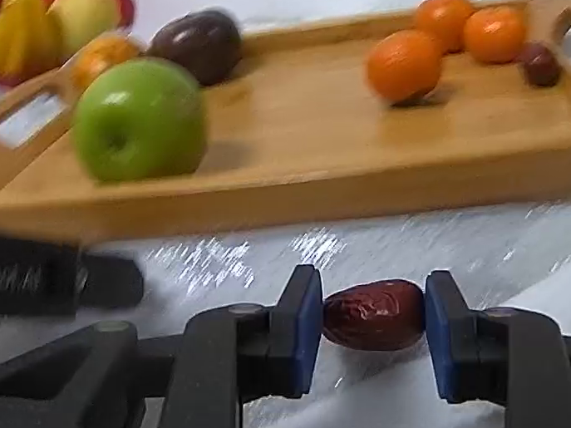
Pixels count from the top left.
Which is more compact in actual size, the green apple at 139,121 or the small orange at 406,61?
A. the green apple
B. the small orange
B. the small orange
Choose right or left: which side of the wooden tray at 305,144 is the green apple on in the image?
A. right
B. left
B. left
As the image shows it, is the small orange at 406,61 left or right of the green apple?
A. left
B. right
B. right
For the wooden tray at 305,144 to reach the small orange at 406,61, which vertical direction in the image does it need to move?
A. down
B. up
B. up
